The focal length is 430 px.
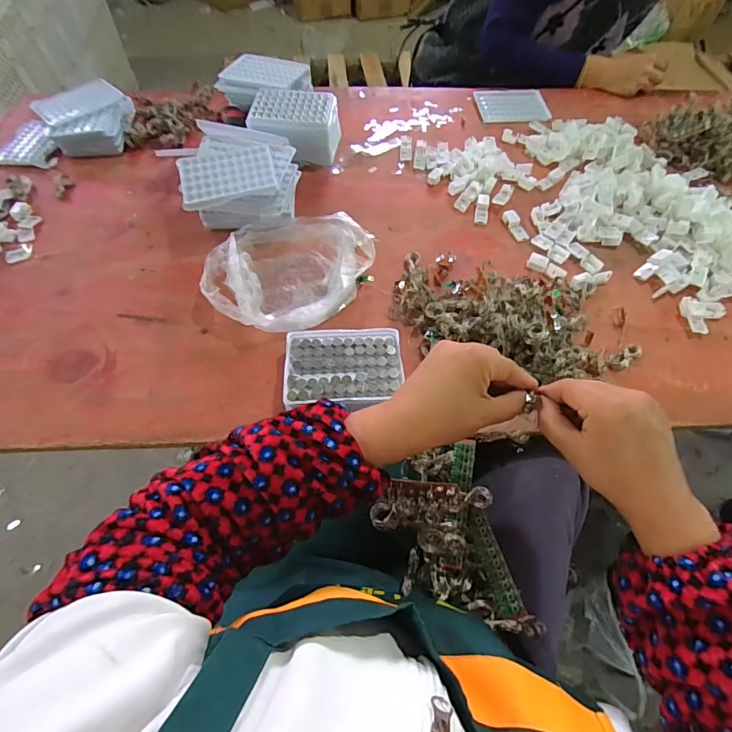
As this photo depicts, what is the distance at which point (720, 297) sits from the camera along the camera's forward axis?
22.55 inches

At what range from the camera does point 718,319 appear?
56.1cm

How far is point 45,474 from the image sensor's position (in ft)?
3.228

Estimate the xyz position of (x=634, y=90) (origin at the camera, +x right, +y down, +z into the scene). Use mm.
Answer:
(513, -527, 826)

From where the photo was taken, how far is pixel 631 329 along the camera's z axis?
0.551m

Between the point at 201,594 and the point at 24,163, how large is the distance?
2.561ft

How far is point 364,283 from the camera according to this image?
0.582 meters

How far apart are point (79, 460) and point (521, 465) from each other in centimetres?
101.9

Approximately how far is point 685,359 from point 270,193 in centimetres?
56.8

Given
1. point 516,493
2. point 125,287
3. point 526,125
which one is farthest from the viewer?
point 526,125

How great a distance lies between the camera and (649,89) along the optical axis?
82.7 cm

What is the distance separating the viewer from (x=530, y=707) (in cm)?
24.9

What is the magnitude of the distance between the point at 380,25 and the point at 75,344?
2.198 meters

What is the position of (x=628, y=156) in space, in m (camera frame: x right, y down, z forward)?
(0.422, -0.336, 0.694)

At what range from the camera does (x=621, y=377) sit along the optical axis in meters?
0.517

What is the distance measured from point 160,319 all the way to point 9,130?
0.528 m

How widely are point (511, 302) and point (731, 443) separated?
37.62 inches

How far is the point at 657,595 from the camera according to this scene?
0.937ft

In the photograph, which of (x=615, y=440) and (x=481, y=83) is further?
(x=481, y=83)

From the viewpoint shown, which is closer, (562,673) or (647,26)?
(562,673)

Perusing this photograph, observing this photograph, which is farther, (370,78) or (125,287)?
(370,78)

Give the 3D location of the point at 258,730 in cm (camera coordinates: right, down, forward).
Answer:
(-4.8, 16.4, 19.4)

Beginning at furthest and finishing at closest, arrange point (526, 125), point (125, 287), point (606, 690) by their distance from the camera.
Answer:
point (526, 125)
point (606, 690)
point (125, 287)
